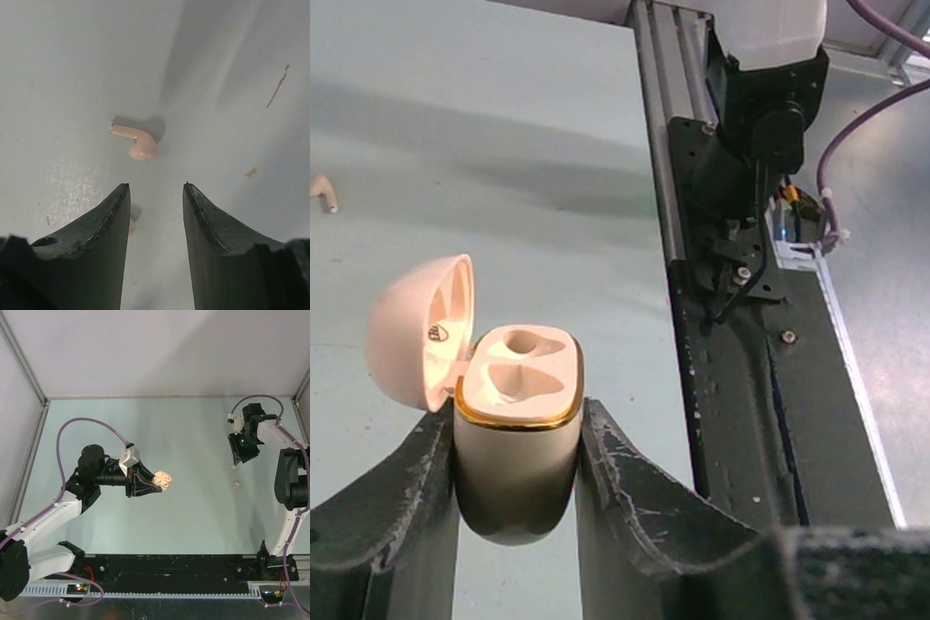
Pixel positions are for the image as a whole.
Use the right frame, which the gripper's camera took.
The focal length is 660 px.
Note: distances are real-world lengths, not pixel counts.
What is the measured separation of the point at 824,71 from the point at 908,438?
0.803 ft

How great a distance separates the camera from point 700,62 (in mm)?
690

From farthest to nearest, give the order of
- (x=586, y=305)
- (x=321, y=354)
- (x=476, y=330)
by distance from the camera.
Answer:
(x=586, y=305), (x=476, y=330), (x=321, y=354)

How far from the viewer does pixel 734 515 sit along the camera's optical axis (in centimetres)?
39.0

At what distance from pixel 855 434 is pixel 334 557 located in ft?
1.42

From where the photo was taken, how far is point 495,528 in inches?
4.45

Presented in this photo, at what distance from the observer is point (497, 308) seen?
430 millimetres

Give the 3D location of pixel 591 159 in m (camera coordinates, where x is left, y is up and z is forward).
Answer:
(0.025, 0.123, 0.550)

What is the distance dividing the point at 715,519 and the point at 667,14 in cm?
73.6

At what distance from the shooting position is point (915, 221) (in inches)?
24.51

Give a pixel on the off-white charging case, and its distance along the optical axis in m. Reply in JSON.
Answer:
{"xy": [519, 423], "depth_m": 0.106}

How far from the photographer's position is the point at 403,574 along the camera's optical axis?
0.235ft

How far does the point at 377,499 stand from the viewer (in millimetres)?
84

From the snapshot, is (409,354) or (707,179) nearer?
(409,354)

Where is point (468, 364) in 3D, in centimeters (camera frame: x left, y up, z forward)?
(2.8, -1.0, 11.7)

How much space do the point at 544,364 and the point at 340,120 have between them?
458 mm

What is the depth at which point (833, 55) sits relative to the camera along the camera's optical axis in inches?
30.39

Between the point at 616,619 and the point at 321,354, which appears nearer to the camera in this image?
the point at 616,619
